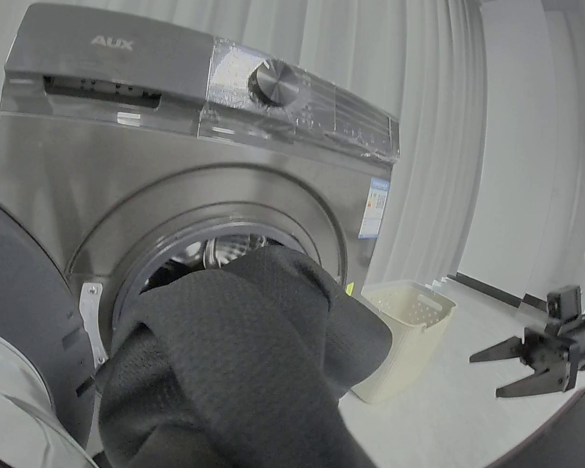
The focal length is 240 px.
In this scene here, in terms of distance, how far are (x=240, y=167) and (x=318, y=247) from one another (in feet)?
0.635

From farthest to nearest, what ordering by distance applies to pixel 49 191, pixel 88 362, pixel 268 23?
pixel 268 23
pixel 88 362
pixel 49 191

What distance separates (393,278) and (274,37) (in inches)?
54.31

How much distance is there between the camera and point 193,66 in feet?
0.653

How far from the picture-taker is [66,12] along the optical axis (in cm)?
10.8

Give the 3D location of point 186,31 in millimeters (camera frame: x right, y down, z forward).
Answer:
(-105, -215, 187)

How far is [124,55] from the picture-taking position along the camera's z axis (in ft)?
0.511

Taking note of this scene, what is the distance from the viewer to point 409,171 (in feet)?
4.016

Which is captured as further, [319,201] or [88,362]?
[319,201]

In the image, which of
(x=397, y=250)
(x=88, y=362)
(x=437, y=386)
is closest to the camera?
(x=88, y=362)

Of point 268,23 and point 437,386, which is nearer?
point 268,23

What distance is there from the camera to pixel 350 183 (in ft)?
1.278

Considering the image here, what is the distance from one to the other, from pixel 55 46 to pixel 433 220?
72.99 inches

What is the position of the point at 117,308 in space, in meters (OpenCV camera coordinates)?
(-0.204, 0.096, 0.240)

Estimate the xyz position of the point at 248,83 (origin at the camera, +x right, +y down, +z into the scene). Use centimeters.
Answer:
(-4.5, -16.9, 23.9)

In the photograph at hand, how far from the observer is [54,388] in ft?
0.471

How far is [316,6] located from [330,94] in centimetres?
68.2

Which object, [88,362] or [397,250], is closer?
[88,362]

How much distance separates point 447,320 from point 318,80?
3.034ft

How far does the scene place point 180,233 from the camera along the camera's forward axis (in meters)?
0.260

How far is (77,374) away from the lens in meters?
0.178

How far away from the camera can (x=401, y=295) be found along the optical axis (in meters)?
1.024

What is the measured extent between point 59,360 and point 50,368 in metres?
0.013
